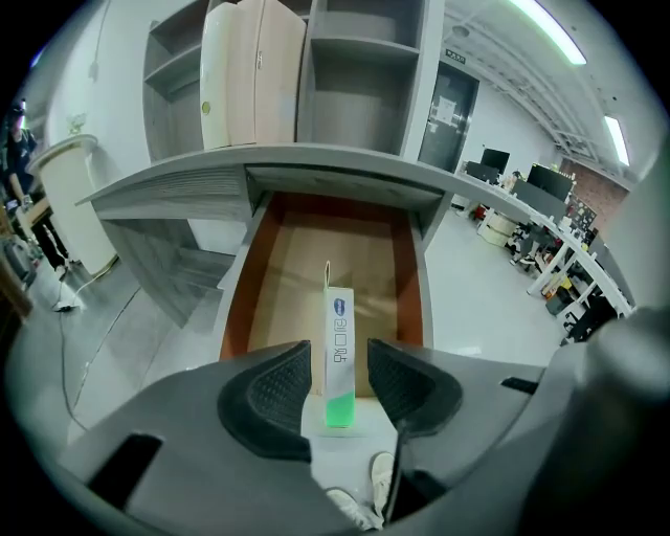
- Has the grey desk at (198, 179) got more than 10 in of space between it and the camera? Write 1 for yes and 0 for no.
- 0
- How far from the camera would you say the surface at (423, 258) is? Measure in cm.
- 15.9 cm
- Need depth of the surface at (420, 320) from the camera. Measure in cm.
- 13.5 cm
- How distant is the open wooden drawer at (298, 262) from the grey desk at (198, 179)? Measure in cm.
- 16.8 cm
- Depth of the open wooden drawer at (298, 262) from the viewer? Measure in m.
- 0.209 m
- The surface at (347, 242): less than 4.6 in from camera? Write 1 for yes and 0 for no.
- 0
